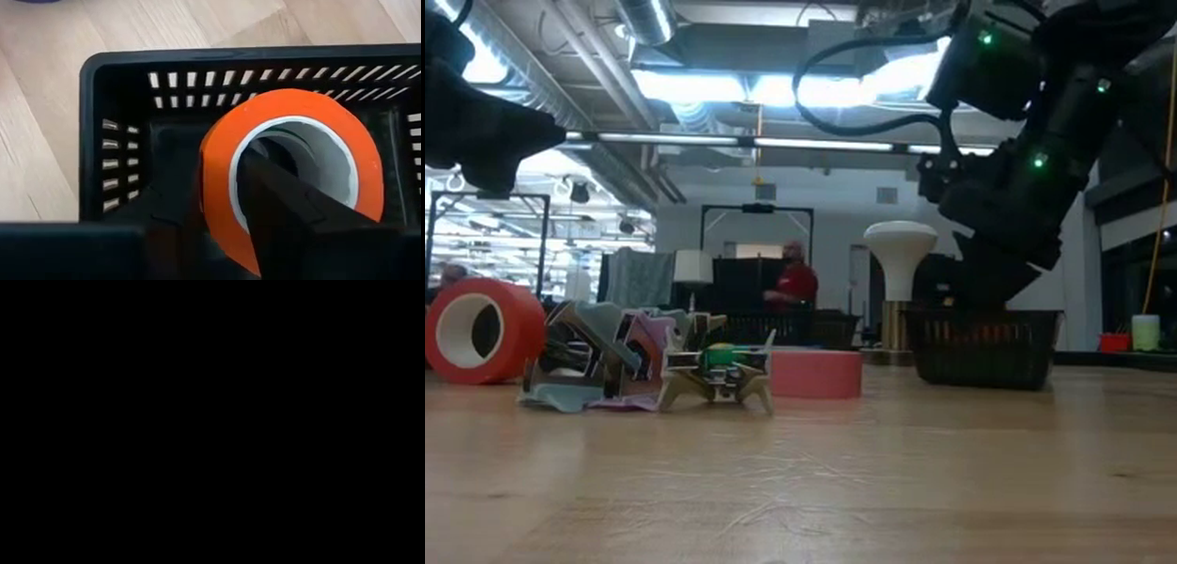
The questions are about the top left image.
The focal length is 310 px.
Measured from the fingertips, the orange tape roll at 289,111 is 1.2 inches away.
